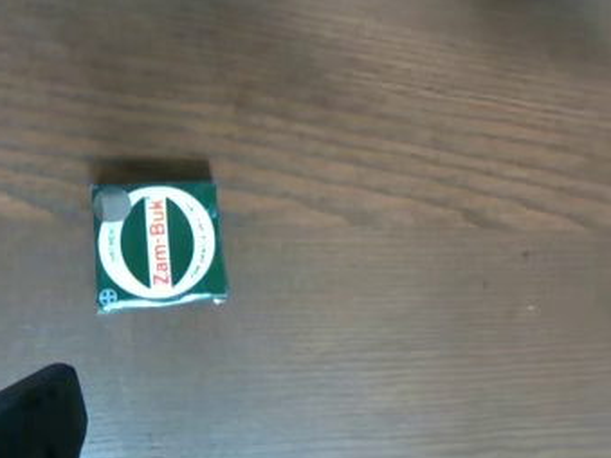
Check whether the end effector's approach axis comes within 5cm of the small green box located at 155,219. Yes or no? No.
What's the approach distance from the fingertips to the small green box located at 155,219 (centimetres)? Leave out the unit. 18.8
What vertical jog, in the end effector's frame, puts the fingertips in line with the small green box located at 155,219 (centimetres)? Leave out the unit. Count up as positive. -7.0
